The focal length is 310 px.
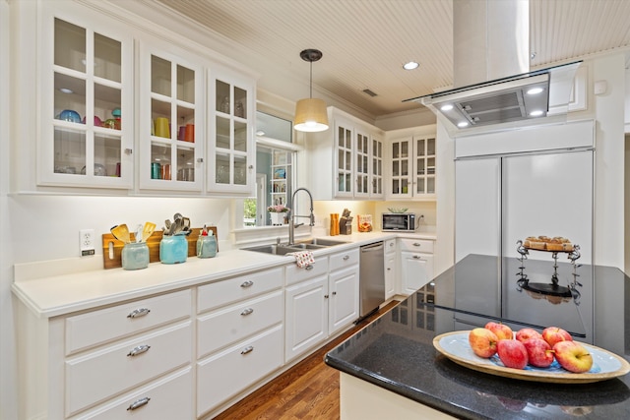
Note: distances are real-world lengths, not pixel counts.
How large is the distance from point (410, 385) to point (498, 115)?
145cm

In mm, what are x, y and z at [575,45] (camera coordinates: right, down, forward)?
(2308, -1457, 2760)

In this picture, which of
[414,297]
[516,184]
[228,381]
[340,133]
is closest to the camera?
[414,297]

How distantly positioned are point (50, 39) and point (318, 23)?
1724 mm

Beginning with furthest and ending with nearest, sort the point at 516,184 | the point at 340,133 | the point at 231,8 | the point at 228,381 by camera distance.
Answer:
the point at 340,133, the point at 516,184, the point at 231,8, the point at 228,381

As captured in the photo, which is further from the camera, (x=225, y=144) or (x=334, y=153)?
(x=334, y=153)

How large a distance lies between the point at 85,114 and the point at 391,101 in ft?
11.9

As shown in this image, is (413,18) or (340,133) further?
(340,133)

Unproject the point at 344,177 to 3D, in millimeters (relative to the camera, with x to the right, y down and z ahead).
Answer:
(344, -385, 3693)

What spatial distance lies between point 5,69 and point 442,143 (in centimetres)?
366

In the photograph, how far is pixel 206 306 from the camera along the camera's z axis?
69.9 inches

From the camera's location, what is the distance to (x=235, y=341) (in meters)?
1.93

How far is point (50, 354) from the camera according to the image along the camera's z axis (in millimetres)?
1242

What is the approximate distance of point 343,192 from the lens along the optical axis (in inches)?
144

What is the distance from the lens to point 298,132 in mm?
3514

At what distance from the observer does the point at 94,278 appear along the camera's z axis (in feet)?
5.52

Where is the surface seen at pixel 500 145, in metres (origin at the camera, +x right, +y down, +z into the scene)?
(1.81, -0.63, 3.03)

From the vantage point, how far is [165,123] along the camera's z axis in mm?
1962

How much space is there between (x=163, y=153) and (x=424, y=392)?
188 centimetres

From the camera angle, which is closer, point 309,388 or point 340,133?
point 309,388

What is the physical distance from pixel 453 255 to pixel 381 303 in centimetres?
100

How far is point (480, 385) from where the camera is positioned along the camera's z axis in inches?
30.0

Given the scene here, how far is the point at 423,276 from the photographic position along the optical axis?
387 centimetres
